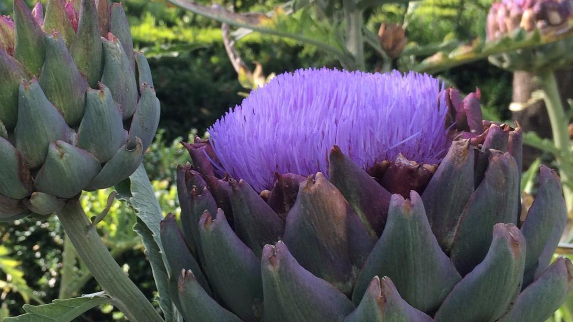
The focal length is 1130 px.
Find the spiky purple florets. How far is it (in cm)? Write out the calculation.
Location: (329, 122)
Edge pixels: (211, 139), (444, 108)
Size in pixels = sqrt((444 - 211)**2 + (139 - 108)**2) = 235 px
True size ~ 7.0 cm
Distance from the camera = focal length * true size / size in pixels = 1130 * 7.0 / 235 = 33.7 cm
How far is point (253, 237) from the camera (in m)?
0.320
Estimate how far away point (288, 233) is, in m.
0.314
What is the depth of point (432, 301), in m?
0.309
